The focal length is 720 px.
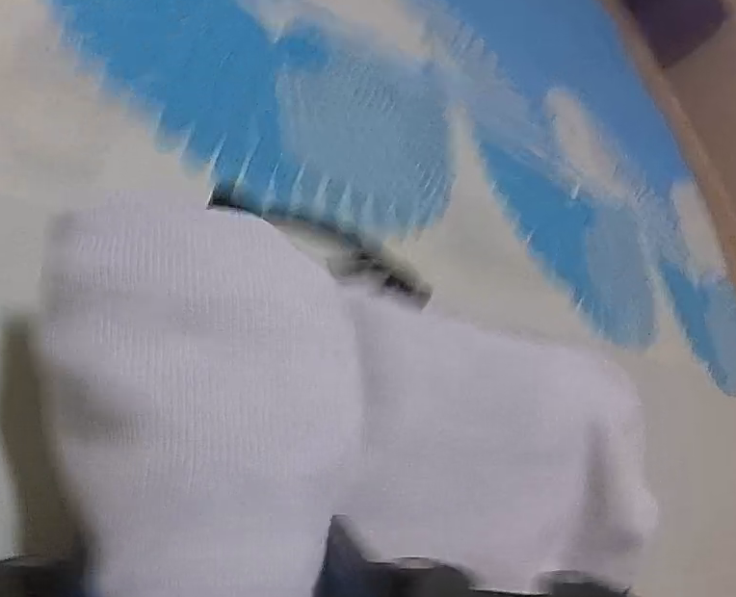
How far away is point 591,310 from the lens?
0.49m

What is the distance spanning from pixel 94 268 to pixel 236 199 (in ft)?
0.47

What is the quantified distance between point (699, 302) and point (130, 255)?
29.56 inches

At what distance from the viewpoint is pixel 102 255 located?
5.41 inches

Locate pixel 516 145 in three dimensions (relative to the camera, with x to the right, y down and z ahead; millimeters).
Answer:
(115, -115, 529)

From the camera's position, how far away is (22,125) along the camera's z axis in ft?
0.70

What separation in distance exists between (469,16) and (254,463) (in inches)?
22.29

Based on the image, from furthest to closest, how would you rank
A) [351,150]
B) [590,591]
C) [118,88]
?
[351,150] → [118,88] → [590,591]

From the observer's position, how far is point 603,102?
2.721 feet

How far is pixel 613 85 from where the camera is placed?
921 mm

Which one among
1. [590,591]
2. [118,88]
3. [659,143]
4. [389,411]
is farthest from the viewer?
[659,143]

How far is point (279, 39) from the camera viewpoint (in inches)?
14.05

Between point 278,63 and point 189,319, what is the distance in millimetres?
240

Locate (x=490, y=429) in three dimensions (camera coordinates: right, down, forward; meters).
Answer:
(0.035, 0.036, 0.197)

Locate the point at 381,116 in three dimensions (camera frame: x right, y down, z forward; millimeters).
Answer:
(9, -102, 393)

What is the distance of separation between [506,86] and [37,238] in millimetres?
467

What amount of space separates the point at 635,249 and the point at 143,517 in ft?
1.98

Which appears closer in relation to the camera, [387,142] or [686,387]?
[387,142]

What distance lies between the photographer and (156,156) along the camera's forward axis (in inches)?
9.98

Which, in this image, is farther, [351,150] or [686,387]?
[686,387]

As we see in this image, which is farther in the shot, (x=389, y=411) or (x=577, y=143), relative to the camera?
(x=577, y=143)

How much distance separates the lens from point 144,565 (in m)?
0.12

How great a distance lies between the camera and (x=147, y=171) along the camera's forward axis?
0.25 m
